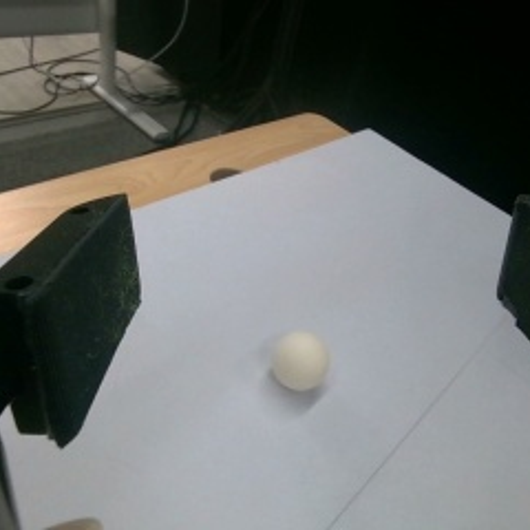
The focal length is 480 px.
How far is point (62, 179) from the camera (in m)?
0.484
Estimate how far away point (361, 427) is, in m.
0.327
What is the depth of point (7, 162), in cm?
154.0
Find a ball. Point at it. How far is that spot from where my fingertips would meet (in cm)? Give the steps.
Where the fingertips would meet: pixel (309, 243), depth ≈ 10.8 cm
Ball: pixel (299, 361), depth ≈ 31.8 cm
Ahead = object depth − fingertip depth = 31.8 − 10.8 = 21.0 cm
Right of the fingertips ≈ 0.2 cm
Down from the fingertips ≈ 6.8 cm
Distance = √(ahead² + right² + down²) = √(21.0² + 0.2² + 6.8²) = 22.1 cm
